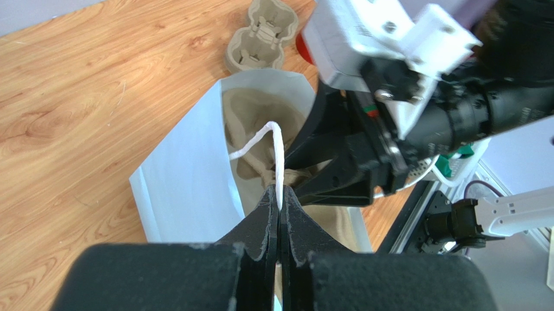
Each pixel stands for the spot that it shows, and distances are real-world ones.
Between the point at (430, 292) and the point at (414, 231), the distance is 65.7 cm.
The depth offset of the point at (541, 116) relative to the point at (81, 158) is -24.4 cm.
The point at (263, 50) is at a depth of 55.8 cm.
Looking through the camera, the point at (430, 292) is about 3.0 cm away.
